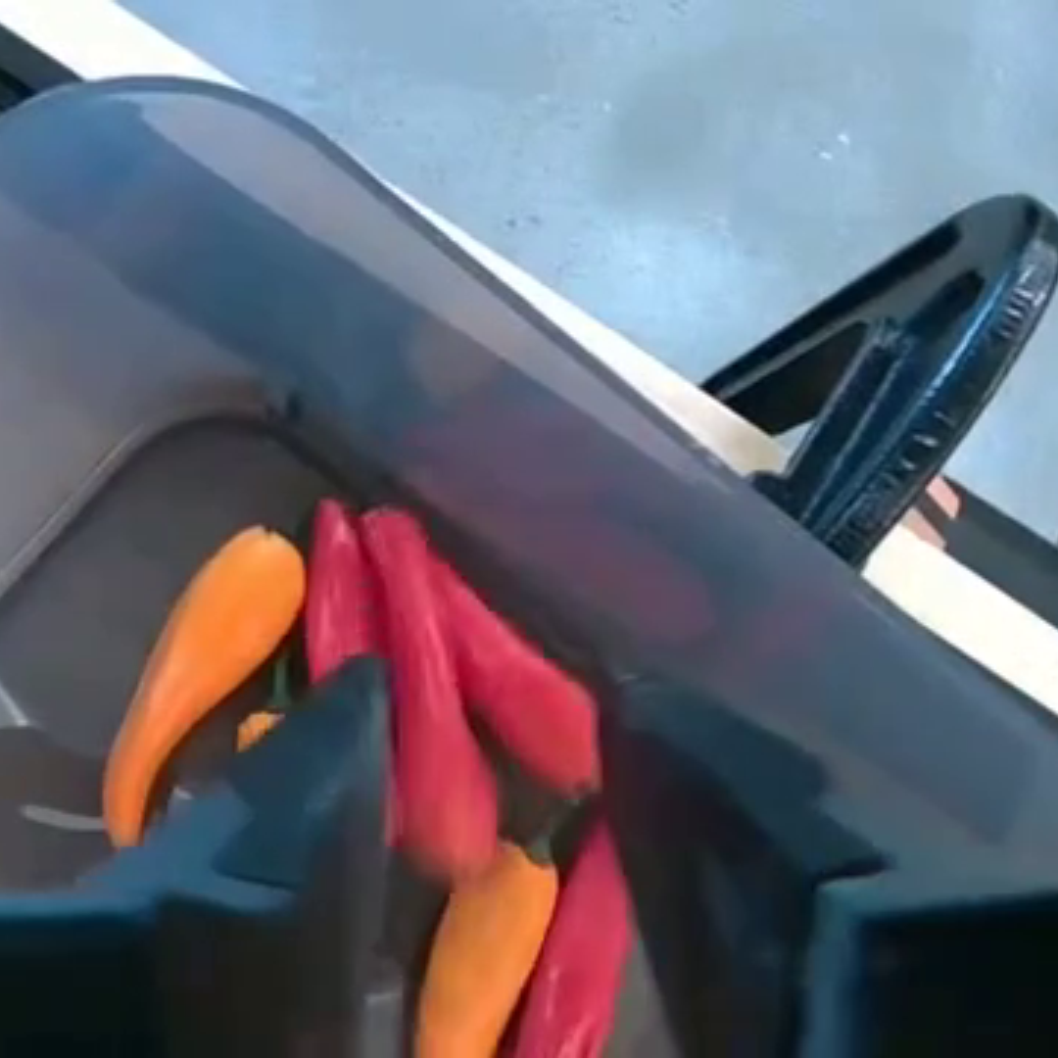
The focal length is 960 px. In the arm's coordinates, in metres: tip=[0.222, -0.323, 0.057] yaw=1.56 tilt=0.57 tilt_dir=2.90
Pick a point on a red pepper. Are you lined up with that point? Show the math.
Red pepper: pixel (445, 777)
Where the gripper would land: (450, 702)
Offset right in the picture ≈ -0.001 m
Offset up in the picture ≈ -0.011 m
Picture right, in the arm's axes = (cos(yaw), sin(yaw)) = (cos(1.56), sin(1.56)) = (0.011, 1.000)
Picture up, in the arm's axes = (-sin(yaw), cos(yaw)) = (-1.000, 0.011)
Move = offset right × picture right + offset up × picture up = -0.001 × (0.011, 1.000) + (-0.011) × (-1.000, 0.011) = (0.011, -0.001) m
Goal = tip + move = (0.222, -0.323) + (0.011, -0.001) = (0.233, -0.324) m
Length of the move = √(0.011² + (-0.001)²) = 0.011 m
Lined up (within 0.02 m)? 0.011 < 0.02, so yes
